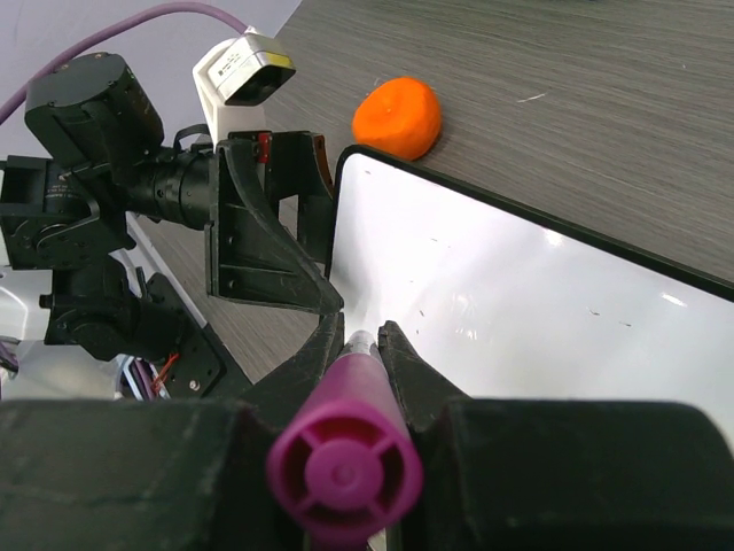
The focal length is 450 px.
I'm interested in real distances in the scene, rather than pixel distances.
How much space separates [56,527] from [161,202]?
32.2cm

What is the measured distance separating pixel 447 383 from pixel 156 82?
685mm

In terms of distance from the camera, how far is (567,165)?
0.360m

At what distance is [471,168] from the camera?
0.404 meters

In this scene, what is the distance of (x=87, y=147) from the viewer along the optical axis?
11.15 inches

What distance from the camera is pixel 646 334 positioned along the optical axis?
0.178 metres

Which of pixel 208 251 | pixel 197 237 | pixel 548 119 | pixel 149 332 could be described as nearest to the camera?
pixel 208 251

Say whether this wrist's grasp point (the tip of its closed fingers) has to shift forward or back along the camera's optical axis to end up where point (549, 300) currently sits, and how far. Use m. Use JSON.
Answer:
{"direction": "forward", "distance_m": 0.052}

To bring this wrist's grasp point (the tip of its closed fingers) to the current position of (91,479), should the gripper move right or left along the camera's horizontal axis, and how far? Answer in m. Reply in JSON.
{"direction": "left", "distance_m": 0.016}

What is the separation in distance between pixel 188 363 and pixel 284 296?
254 millimetres

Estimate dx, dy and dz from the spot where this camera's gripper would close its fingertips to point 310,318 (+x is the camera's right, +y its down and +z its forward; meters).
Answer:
(-0.054, 0.024, 0.286)

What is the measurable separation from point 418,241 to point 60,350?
619mm

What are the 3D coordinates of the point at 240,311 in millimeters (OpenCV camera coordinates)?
(-139, 39, 486)

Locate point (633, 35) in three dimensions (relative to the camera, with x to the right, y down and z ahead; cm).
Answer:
(22.1, -20.0, 37.1)

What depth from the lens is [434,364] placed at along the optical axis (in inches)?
10.08

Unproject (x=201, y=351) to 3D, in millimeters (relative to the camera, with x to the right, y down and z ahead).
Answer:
(-180, 83, 482)

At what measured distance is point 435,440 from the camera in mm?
45

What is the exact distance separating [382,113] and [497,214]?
0.760ft

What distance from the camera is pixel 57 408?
0.111 ft

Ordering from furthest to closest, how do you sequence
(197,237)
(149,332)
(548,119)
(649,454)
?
(197,237) → (149,332) → (548,119) → (649,454)

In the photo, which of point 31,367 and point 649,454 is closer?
point 649,454

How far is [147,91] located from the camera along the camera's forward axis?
62.4 cm

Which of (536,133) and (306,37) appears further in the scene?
(306,37)

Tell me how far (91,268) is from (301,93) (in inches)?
12.72

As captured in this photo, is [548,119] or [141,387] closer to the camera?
[548,119]

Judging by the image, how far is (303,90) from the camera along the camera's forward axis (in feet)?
1.867

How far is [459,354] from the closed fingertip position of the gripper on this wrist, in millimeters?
109
